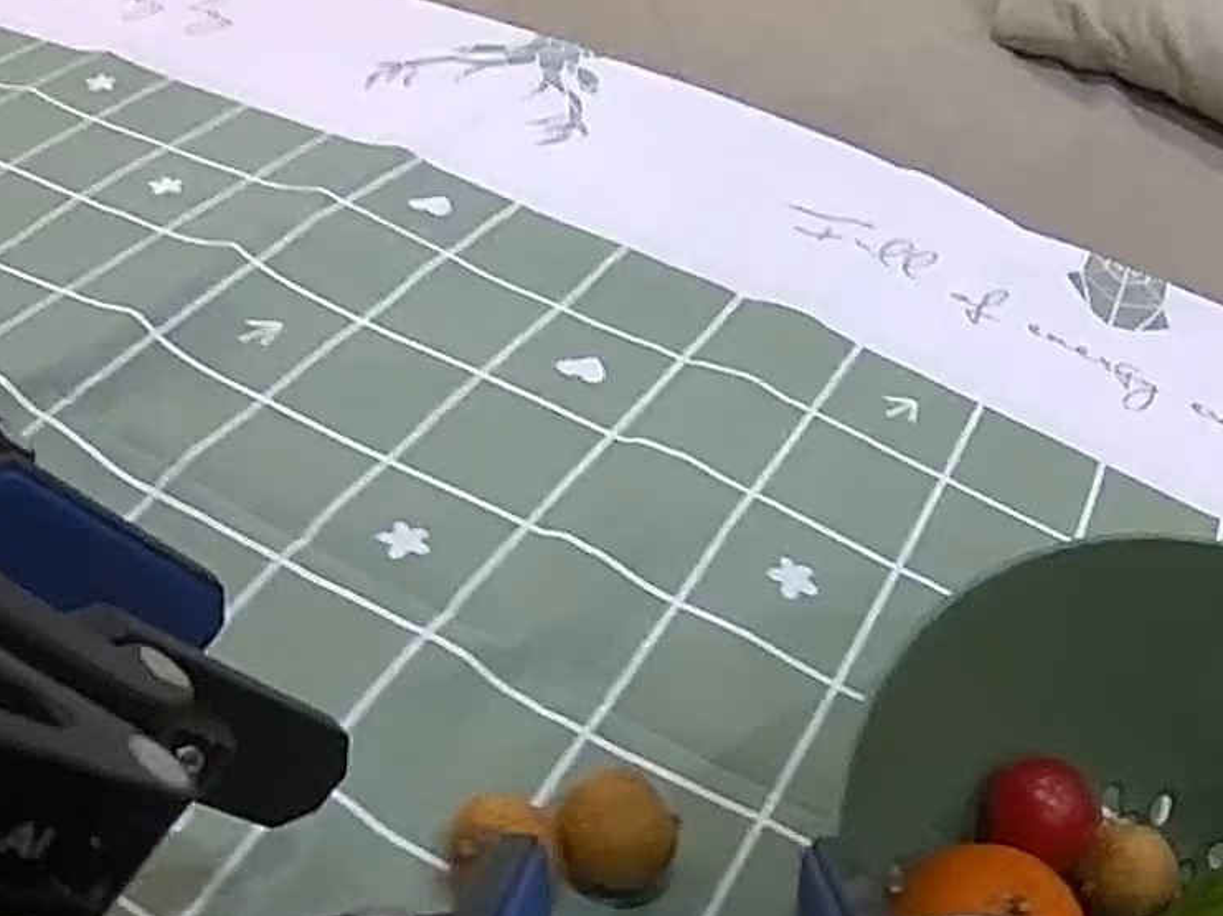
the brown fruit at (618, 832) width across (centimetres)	2.6
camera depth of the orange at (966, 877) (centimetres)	24.9
